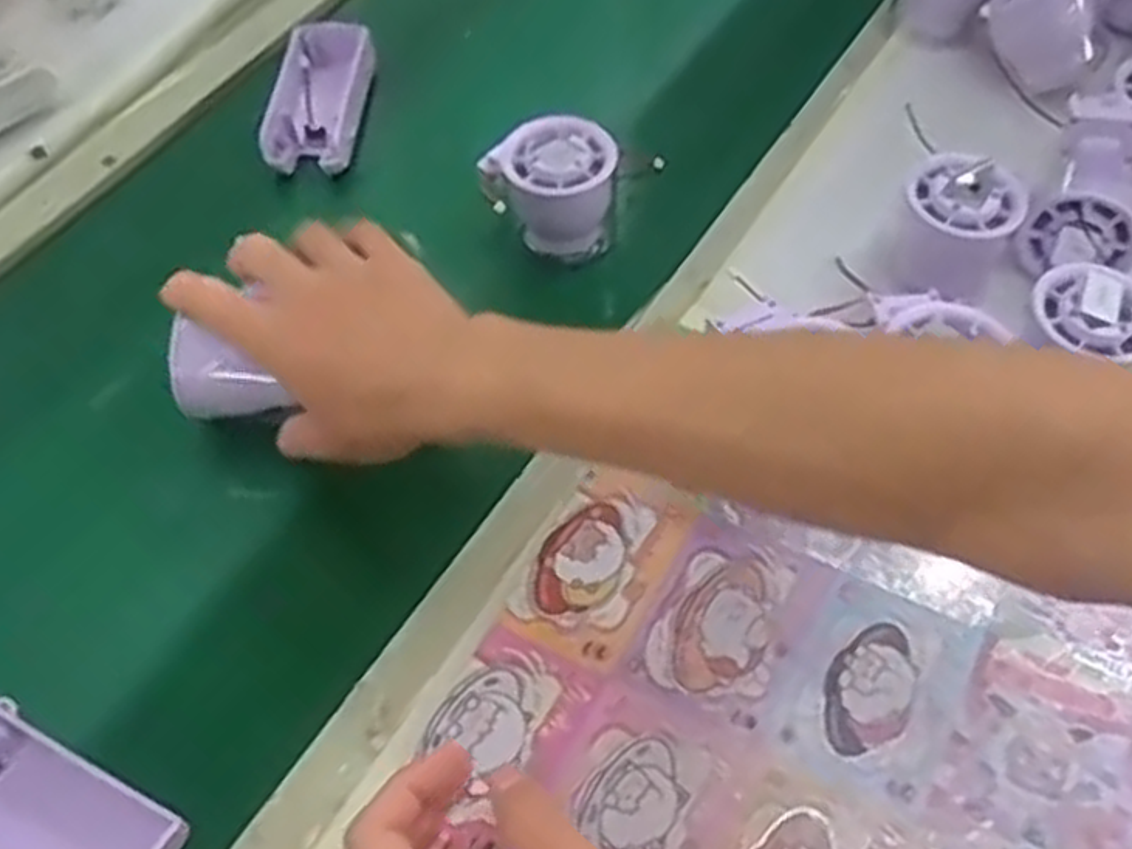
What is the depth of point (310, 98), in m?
0.627
